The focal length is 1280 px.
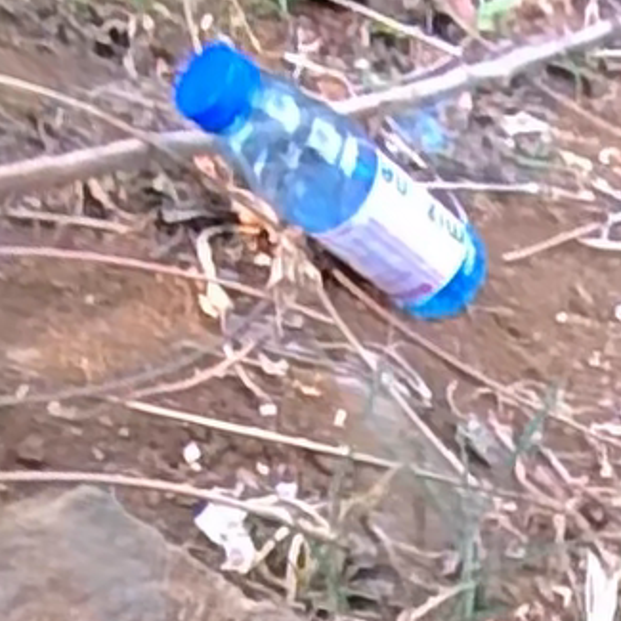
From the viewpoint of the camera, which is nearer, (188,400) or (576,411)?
(188,400)

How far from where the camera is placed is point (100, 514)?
18.81 inches

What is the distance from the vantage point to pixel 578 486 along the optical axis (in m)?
0.706

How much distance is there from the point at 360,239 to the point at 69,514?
0.276 meters

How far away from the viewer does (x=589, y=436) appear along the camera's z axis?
2.396 ft

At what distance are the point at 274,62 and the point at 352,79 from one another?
56 millimetres

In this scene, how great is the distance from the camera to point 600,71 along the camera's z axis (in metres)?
0.980

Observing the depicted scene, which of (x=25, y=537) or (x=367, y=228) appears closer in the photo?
(x=25, y=537)

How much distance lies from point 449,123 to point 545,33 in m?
0.157

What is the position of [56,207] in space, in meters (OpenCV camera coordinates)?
(-0.136, -0.055, 0.698)

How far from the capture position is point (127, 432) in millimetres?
599

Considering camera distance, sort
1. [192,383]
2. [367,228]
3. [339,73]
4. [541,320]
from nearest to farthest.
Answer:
1. [192,383]
2. [367,228]
3. [541,320]
4. [339,73]

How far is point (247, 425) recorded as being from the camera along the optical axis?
2.015 ft

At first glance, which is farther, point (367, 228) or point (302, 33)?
point (302, 33)

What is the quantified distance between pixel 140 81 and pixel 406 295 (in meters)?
0.226

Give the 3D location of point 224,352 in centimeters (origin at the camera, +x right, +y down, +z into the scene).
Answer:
(-4.3, 2.1, 64.7)

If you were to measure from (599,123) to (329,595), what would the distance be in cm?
51.5

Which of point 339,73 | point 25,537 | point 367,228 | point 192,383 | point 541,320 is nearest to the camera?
point 25,537

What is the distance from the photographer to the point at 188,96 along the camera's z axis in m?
0.647

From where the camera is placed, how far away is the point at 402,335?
0.732m

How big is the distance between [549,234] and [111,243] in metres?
0.309

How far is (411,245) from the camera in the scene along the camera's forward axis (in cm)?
71.3

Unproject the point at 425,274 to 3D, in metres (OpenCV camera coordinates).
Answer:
(0.065, -0.021, 0.725)
